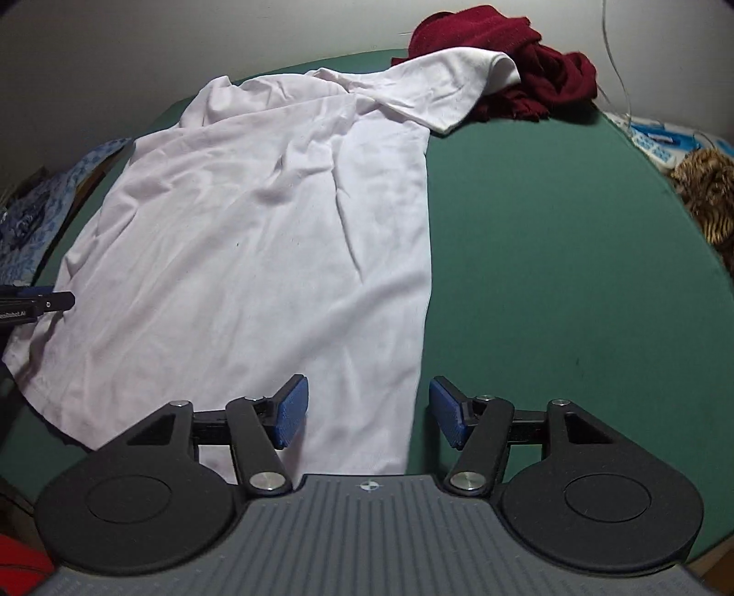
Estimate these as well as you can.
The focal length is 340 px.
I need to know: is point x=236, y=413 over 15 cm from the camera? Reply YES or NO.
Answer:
NO.
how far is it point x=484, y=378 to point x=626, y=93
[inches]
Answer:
About 35.5 in.
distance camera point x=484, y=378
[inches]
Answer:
Roughly 6.1 in from the viewpoint.
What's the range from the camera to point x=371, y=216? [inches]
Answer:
8.7 in.
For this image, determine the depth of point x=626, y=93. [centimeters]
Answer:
Its depth is about 55.2 cm.
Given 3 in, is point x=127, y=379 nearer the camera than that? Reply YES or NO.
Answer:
NO.
